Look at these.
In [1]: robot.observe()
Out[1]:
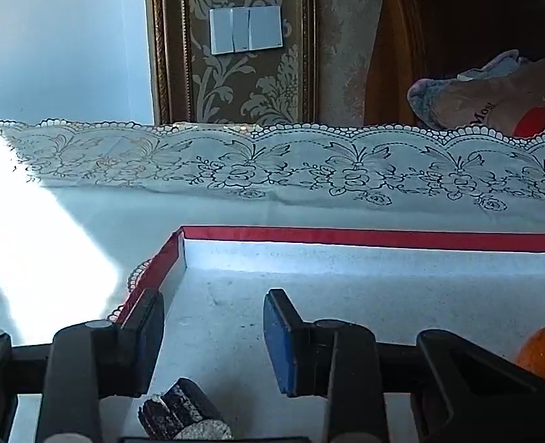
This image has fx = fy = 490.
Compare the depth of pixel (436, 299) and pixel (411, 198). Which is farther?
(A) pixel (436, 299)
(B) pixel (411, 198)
B
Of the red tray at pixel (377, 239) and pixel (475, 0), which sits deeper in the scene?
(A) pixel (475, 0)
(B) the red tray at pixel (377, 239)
A
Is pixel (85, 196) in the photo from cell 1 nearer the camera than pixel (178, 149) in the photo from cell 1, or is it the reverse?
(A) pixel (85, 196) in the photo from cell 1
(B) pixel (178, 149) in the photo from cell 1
A
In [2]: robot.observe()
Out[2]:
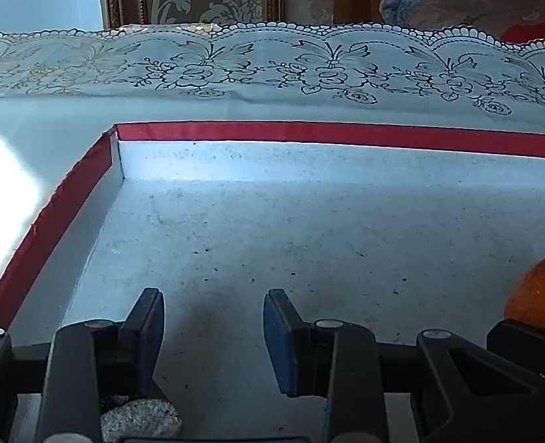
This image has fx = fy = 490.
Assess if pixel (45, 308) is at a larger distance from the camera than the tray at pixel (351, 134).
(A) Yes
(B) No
B
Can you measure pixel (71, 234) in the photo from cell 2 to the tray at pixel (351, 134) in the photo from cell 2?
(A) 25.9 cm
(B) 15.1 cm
B
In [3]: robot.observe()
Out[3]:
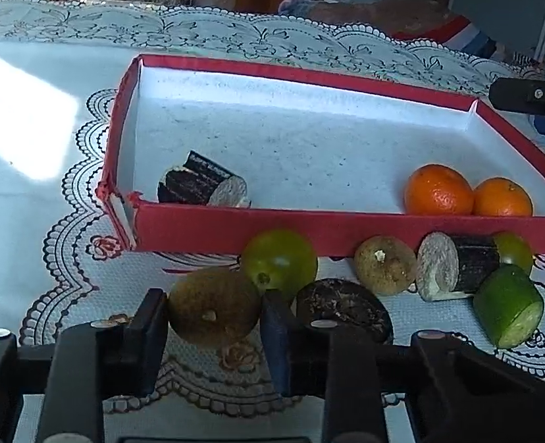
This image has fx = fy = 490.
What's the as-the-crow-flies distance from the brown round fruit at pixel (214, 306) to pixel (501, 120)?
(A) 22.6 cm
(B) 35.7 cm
B
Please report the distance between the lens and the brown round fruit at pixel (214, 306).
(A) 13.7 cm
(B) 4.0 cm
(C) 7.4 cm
A
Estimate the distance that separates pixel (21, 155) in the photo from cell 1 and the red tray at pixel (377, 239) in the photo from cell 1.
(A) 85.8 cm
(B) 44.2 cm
B
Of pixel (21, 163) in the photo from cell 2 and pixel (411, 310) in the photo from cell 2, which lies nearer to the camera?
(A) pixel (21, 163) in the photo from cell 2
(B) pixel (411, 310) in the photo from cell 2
B
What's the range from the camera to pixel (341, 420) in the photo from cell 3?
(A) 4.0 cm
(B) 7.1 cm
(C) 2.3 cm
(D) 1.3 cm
B
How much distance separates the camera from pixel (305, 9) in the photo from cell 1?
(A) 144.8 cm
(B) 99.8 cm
B
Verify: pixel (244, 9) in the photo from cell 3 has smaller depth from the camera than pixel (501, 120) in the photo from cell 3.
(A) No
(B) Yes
A
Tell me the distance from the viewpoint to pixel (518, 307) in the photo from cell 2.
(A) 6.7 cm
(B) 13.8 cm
B
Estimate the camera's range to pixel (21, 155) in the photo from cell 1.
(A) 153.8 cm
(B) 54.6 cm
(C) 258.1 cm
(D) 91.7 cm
B
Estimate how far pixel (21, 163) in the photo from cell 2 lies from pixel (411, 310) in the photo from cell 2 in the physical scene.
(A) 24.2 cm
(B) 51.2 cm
A
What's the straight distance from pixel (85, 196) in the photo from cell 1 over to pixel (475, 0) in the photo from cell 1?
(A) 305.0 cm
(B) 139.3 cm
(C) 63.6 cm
B
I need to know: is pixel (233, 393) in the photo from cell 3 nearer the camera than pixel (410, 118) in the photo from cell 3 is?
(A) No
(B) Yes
B
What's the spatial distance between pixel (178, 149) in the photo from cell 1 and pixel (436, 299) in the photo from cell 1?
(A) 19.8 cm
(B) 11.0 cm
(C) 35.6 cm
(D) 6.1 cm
C
